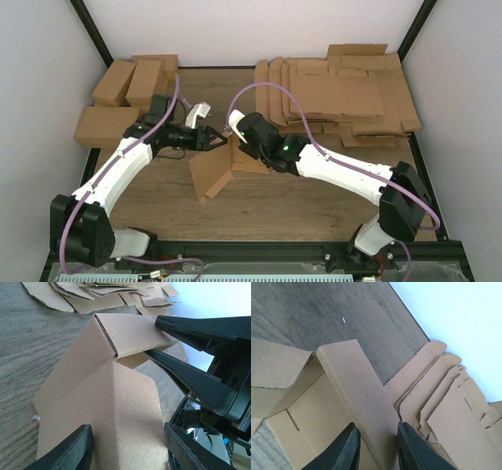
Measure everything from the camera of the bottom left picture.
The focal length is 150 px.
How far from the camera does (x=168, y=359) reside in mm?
124

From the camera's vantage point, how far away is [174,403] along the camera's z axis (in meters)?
0.539

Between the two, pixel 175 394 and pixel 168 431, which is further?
pixel 175 394

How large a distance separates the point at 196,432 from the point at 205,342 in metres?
0.541

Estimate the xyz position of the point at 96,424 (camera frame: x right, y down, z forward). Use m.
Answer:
(-0.019, 0.029, 0.095)

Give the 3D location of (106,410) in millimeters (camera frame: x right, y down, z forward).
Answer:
(-12, 19, 90)

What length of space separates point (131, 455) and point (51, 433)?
0.432ft

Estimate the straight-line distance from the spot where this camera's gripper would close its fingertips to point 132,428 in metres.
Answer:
0.014

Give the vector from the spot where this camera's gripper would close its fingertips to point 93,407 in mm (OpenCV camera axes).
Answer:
(-23, -15, 7)

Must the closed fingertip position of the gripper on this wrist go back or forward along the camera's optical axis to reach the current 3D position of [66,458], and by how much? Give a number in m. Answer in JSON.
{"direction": "back", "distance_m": 0.037}

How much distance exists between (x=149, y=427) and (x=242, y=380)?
7.6 cm

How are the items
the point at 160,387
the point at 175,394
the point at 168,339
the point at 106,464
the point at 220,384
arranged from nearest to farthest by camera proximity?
the point at 106,464
the point at 220,384
the point at 168,339
the point at 160,387
the point at 175,394

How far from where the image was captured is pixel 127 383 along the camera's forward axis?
0.316 feet

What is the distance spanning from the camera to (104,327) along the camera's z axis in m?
0.102

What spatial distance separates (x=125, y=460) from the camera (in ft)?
0.242

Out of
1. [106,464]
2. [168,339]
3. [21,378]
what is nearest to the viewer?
[106,464]

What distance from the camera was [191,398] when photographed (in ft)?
0.487

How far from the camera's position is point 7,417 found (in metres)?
0.208

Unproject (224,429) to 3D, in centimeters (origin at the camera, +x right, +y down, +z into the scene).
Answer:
(7.9, 4.3, 12.3)

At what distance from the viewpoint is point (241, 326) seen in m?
0.108

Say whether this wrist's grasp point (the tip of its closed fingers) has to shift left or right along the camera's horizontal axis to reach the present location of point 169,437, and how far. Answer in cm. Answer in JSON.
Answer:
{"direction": "right", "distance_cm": 2.2}

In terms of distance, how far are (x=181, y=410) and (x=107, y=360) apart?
50.8 centimetres

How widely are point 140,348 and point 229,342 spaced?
6.9cm

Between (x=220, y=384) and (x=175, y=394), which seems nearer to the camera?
(x=220, y=384)

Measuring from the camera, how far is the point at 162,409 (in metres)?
0.480

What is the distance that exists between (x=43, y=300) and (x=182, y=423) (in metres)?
0.517

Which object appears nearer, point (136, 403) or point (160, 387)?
point (136, 403)
